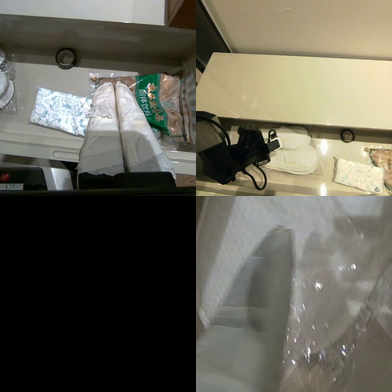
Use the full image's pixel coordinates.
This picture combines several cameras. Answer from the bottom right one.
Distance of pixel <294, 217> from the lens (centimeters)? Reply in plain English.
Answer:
The image puts pixel <294, 217> at a depth of 24.0 cm.
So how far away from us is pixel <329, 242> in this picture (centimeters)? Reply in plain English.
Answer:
Measured from the camera, pixel <329, 242> is 24.1 cm away.
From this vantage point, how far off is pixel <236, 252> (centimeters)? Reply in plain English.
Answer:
The distance from the camera to pixel <236, 252> is 25.0 cm.
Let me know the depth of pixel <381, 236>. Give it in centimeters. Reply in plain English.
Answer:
Judging by eye, pixel <381, 236> is 23.3 cm from the camera.
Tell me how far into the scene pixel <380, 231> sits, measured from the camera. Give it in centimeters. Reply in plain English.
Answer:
Judging by eye, pixel <380, 231> is 23.3 cm from the camera.
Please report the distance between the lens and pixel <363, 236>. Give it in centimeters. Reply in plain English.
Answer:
Pixel <363, 236> lies at roughly 23.6 cm from the camera.
